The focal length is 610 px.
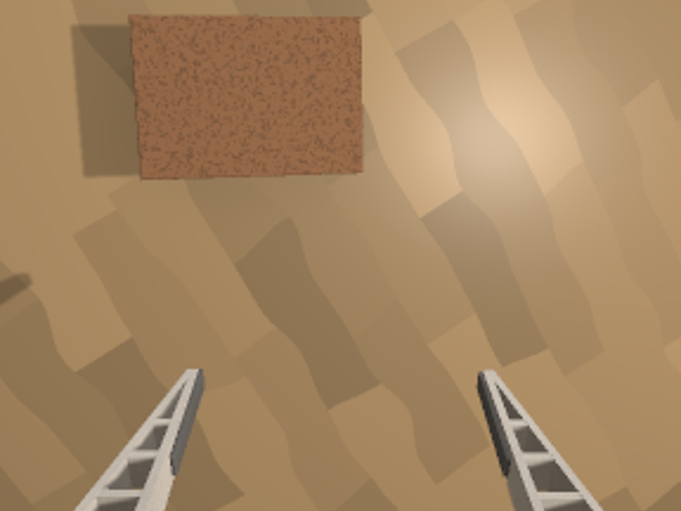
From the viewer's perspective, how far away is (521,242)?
0.461m

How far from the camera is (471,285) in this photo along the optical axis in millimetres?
460

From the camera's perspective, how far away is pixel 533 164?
451 mm

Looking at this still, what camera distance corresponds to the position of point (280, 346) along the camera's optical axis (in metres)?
0.445

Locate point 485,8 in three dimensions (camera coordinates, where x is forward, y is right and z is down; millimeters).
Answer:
(423, 103, -174)

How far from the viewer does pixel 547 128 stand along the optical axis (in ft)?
1.467

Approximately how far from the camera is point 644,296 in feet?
1.597

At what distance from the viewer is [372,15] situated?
41.1cm

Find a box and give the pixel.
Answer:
(247, 95)

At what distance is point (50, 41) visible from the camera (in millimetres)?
382

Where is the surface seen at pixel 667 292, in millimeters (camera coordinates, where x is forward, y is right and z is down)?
(490, 262, 29)

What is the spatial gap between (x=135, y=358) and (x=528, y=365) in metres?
0.294
